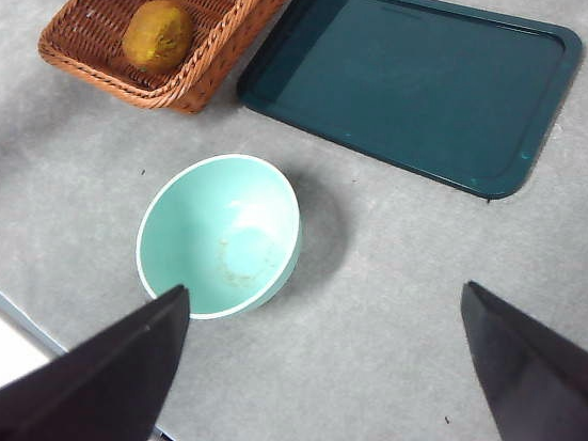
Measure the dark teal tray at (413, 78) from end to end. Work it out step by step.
True size ≈ 27.1 cm
Edges: (277, 22), (552, 123)
Apparent size = √((552 − 277)² + (123 − 22)²) = 293 px
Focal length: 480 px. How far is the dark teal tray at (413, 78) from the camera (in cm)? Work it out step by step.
Depth = focal length × true size ÷ apparent size = 480 × 27.1 ÷ 293 = 44.4 cm
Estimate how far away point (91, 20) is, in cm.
48.9
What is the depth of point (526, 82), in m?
0.385
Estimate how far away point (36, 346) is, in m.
0.392
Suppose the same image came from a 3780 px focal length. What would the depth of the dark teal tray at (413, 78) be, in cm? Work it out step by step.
Depth = focal length × true size ÷ apparent size = 3780 × 27.1 ÷ 293 = 349.6 cm
